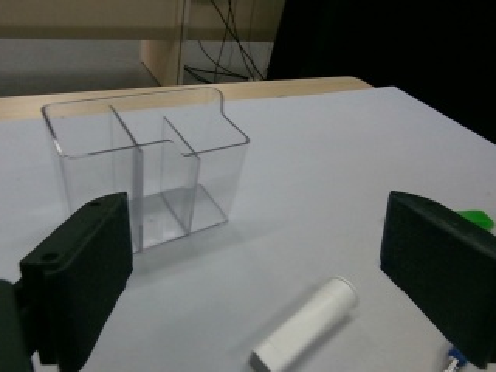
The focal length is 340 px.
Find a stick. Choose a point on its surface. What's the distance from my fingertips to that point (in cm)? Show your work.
Where the fingertips would meet: pixel (259, 208), depth ≈ 11.4 cm
Stick: pixel (306, 321), depth ≈ 21.6 cm
Ahead = object depth − fingertip depth = 21.6 − 11.4 = 10.2 cm
Right of the fingertips ≈ 3.9 cm
Down from the fingertips ≈ 8.0 cm
Total distance = √(ahead² + right² + down²) = √(10.2² + 3.9² + 8.0²) = 13.5 cm
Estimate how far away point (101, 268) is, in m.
0.08
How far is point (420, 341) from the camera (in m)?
0.24
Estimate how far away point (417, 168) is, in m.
0.43
